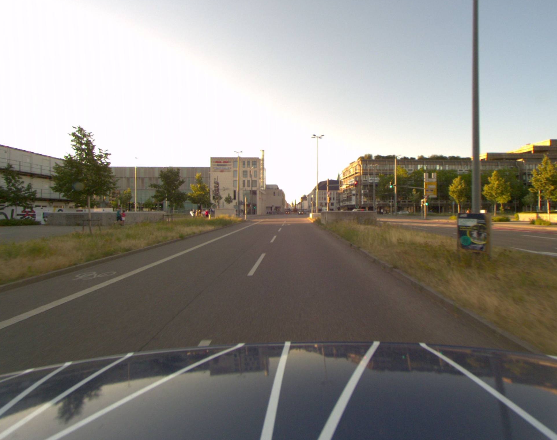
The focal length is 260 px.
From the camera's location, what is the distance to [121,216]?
1014 inches

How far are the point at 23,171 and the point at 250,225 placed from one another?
27713 mm

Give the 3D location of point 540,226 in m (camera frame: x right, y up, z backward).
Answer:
(24.71, -0.56, -23.75)

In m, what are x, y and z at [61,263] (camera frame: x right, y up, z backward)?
(-6.04, -1.22, -7.63)

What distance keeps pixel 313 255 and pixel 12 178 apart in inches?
1296

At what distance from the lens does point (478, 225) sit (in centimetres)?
572

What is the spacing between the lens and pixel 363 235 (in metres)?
11.5

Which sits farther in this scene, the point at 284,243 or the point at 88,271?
the point at 284,243

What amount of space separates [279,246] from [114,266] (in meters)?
6.08

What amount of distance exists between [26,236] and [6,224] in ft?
44.1

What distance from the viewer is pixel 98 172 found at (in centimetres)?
1474

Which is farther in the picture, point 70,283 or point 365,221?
point 365,221

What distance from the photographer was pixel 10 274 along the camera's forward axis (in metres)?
6.50

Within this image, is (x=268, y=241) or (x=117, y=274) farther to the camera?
(x=268, y=241)

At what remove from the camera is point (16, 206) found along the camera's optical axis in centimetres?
2713

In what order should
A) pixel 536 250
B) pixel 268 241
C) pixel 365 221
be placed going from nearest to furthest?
pixel 536 250
pixel 268 241
pixel 365 221

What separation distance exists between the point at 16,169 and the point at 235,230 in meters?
28.5

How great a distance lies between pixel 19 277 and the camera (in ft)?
20.9

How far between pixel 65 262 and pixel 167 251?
3.60m

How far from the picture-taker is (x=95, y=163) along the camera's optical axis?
14.7 m

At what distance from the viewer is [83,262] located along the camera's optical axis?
8461mm

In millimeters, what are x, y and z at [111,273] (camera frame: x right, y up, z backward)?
(-4646, -1484, -7610)

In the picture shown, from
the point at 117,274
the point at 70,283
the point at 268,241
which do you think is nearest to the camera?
the point at 70,283
